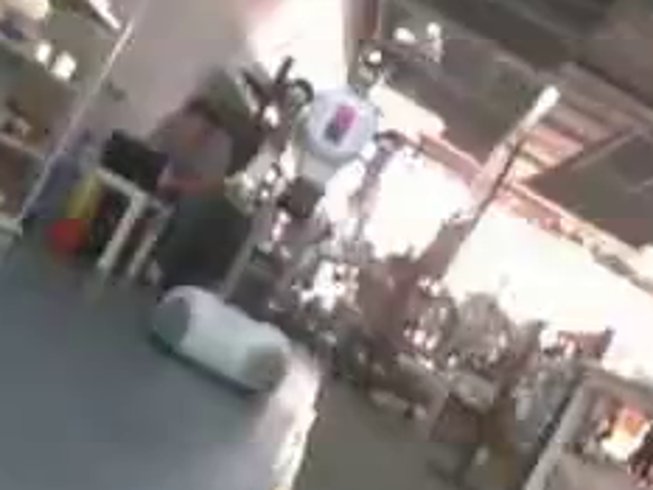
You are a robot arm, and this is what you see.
From the lens, point (180, 485) is about 2.28 m away.
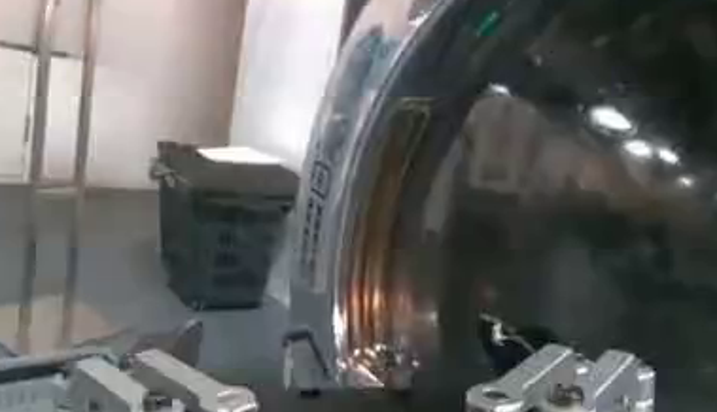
From the lens, point (31, 327) is about 1.51 m away.
